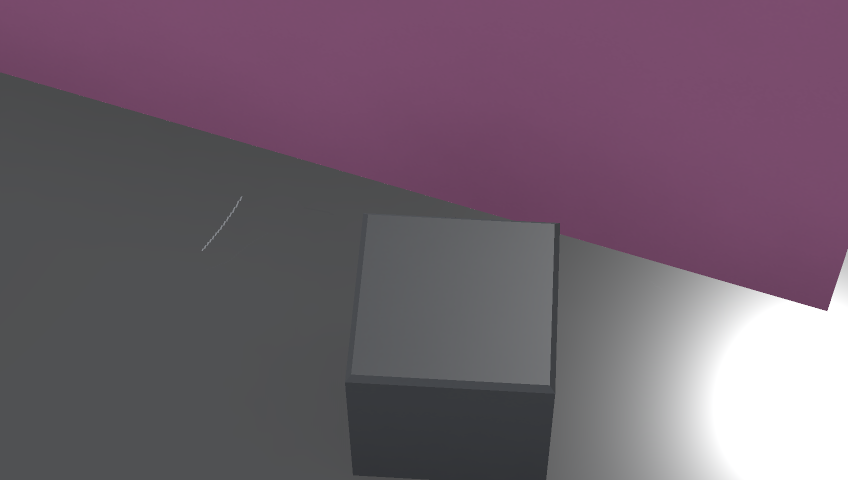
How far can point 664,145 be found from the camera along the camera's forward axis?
0.347 m

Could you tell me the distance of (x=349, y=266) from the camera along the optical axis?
1.241 ft

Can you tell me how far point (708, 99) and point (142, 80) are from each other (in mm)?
132

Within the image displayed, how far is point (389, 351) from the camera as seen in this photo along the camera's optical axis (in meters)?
0.321

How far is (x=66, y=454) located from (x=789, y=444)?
145 millimetres

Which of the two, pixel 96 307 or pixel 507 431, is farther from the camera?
pixel 96 307

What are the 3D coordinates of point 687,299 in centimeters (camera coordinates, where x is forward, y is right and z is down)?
(37.3, 5.6, 1.3)

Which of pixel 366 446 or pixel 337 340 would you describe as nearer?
pixel 366 446

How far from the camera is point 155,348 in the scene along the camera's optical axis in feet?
1.203

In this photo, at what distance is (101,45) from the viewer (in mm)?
388

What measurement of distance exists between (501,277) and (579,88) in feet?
0.137

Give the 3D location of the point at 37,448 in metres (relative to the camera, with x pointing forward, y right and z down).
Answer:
(0.353, -0.078, 0.042)

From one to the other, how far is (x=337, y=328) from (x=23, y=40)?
100mm

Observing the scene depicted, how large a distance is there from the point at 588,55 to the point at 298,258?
84 mm

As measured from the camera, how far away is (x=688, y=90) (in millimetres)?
332

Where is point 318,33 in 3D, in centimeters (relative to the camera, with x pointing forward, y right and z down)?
(35.7, -2.1, -4.2)

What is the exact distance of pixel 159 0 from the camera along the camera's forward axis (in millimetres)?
368

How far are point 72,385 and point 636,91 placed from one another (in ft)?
0.425

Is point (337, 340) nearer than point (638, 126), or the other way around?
point (638, 126)

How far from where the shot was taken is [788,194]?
345 mm

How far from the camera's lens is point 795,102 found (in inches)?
12.75
